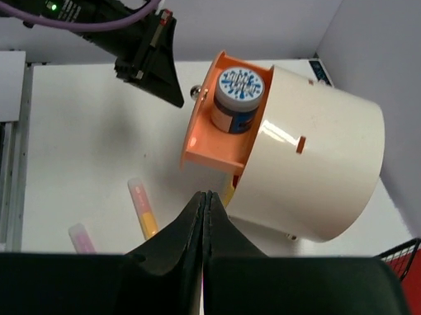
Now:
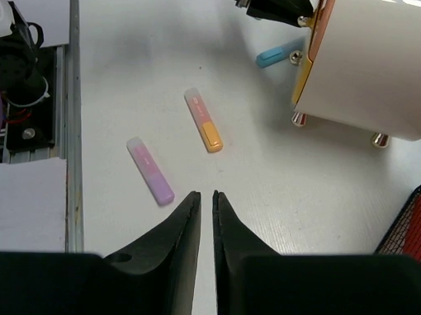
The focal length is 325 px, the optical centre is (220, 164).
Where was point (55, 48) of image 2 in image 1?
[4, 123]
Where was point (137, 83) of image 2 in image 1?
[84, 166]
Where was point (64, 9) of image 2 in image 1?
[17, 83]
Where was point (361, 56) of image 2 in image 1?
[274, 186]
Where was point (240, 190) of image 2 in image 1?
hidden
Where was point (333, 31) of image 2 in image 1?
[253, 167]
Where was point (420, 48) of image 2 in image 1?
[318, 185]
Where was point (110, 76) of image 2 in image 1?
[57, 156]
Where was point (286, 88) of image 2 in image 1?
[220, 179]
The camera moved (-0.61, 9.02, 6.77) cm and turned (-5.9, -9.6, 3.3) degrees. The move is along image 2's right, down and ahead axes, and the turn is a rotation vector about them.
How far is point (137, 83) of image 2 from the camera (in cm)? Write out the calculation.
Same point in image 1: (84, 166)
Lens distortion: small
Without the rotation = (84, 166) rotated by (5.9, 9.6, -3.3) degrees = (143, 139)
Disparity in y = 139 - 83 = 56 px
Pixels from centre = 139 - 164 = -25 px
Depth = (focal length * move down - pixels from centre * move ahead) / disparity = (325 * 9.02 - (-25) * 6.77) / 56 = (2931.5 - (-169.25)) / 56 = 3100.75 / 56 = 55.4 cm
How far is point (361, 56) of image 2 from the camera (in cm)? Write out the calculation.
Same point in image 1: (274, 186)
Lens distortion: small
Without the rotation = (274, 186) rotated by (5.9, 9.6, -3.3) degrees = (332, 148)
Disparity in y = 148 - 56 = 92 px
Pixels from centre = 148 - 164 = -16 px
Depth = (focal length * move down - pixels from centre * move ahead) / disparity = (325 * 9.02 - (-16) * 6.77) / 92 = (2931.5 - (-108.32)) / 92 = 3039.82 / 92 = 33.0 cm
